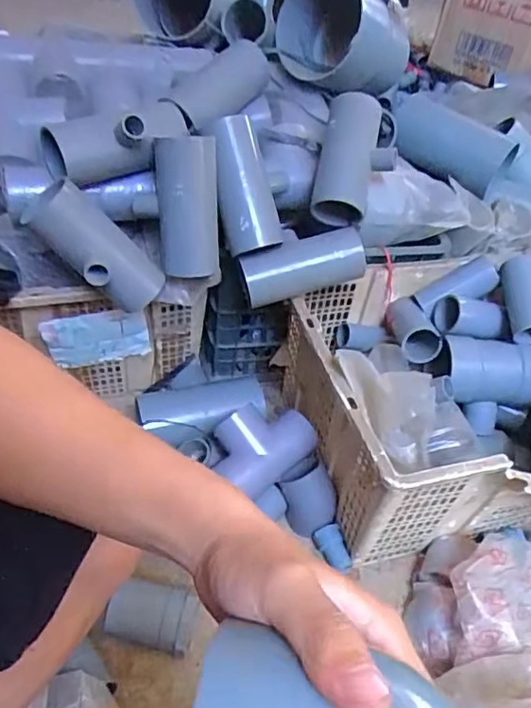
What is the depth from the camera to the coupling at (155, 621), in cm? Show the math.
Edge pixels: (109, 602), (196, 626)
Real size parallel to the image plane ≈ 10.3 cm
Size in pixels = √((196 - 109)² + (626 - 602)²) = 90 px
Focal length ≈ 570 px
Depth = focal length · real size / size in pixels = 570 · 10.3 / 90 = 65.2 cm
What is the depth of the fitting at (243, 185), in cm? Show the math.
Edge pixels: (222, 117), (257, 250)
Real size parallel to the image plane ≈ 16.7 cm
Size in pixels = √((257 - 222)² + (250 - 117)²) = 138 px
Depth = focal length · real size / size in pixels = 570 · 16.7 / 138 = 69.0 cm
